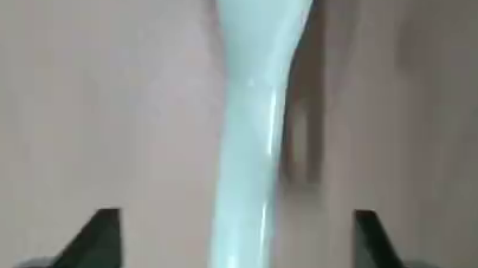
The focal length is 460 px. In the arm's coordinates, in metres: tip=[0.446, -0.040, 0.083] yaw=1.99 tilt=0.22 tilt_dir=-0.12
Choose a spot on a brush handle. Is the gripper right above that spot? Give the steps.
Brush handle: at (244, 209)
Going straight down, the gripper lands at: (248, 190)
Offset right in the image ~ -0.002 m
Offset up in the image ~ -0.007 m
Image right, in the arm's axes = (cos(yaw), sin(yaw)) = (cos(1.99), sin(1.99)) = (-0.407, 0.913)
Image up, in the arm's axes = (-sin(yaw), cos(yaw)) = (-0.913, -0.407)
Move = offset right * image right + offset up * image up = -0.002 * (-0.407, 0.913) + (-0.007) * (-0.913, -0.407) = (0.007, 0.001) m
Goal = tip + move = (0.446, -0.040) + (0.007, 0.001) = (0.453, -0.039) m
Distance to move = sqrt(0.007**2 + 0.001**2) = 0.007 m
Lined up (within 0.02 m)? 0.007 < 0.02, so yes
